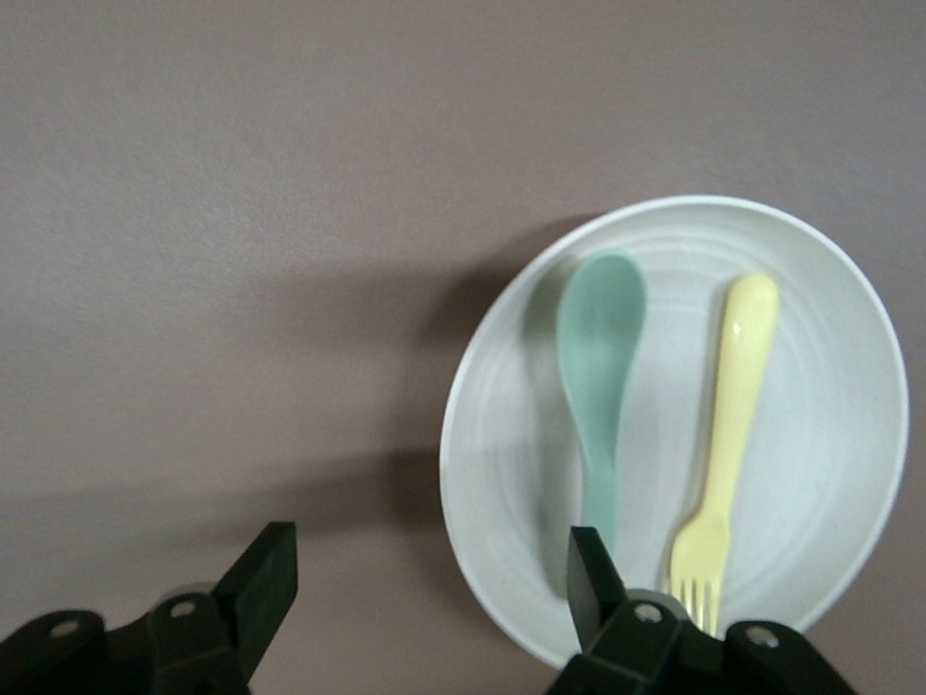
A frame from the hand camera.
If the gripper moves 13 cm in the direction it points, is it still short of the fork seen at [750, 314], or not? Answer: nope
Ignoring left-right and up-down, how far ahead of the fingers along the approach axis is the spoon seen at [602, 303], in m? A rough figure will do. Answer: 0.06 m
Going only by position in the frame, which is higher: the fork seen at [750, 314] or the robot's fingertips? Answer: the fork seen at [750, 314]
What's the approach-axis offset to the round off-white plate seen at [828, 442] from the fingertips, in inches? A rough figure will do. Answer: 4 in
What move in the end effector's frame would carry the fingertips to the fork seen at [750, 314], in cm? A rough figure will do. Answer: right 13 cm, then up 7 cm, then forward 8 cm
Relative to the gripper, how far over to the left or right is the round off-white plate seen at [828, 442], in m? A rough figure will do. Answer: right 0.18 m
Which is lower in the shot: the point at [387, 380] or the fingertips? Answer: the fingertips
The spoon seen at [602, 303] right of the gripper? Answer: yep
